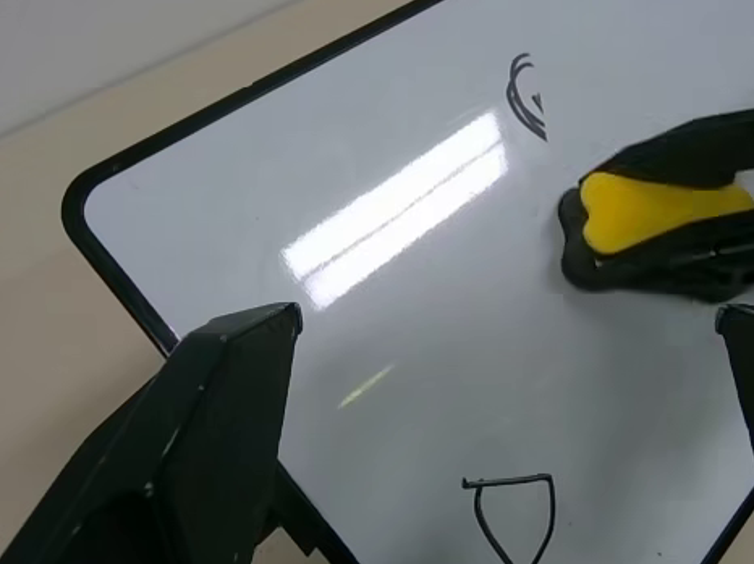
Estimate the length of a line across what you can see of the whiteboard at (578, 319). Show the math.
Physical size ≈ 19.1 cm
Opposite edges: (358, 36), (730, 514)
Apparent size = sqrt((730 - 358)^2 + (514 - 36)^2) = 606 px
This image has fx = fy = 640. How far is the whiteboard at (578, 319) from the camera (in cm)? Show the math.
Distance from the camera = focal length * physical size / apparent size = 640 * 19.1 / 606 = 20.2 cm
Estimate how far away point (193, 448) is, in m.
0.07
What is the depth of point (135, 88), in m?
0.39
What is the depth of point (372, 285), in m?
0.18
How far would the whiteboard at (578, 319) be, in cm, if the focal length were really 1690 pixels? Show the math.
Distance from the camera = focal length * physical size / apparent size = 1690 * 19.1 / 606 = 53.3 cm
